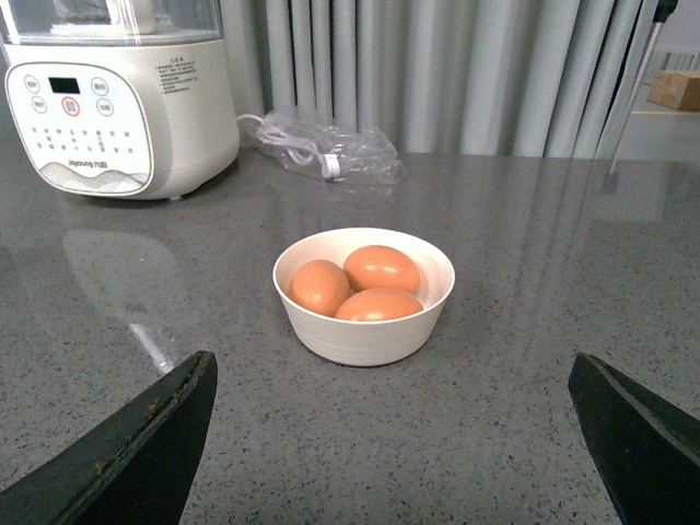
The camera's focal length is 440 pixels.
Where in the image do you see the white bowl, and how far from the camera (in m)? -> (377, 340), 0.249 metres
